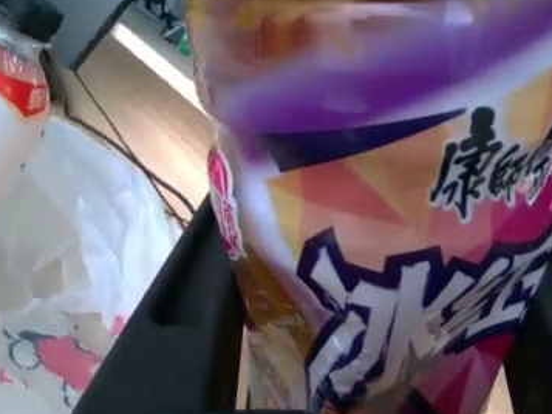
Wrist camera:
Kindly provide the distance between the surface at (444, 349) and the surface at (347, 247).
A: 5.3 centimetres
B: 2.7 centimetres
B
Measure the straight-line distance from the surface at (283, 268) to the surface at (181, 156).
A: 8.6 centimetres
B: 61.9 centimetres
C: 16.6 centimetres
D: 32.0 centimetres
B
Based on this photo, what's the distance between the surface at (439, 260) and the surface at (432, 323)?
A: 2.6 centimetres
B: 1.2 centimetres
B
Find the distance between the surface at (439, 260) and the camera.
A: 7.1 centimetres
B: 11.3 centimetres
A
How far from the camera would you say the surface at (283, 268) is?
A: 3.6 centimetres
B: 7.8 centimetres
B
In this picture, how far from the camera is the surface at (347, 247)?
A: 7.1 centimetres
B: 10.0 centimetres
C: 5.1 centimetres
A
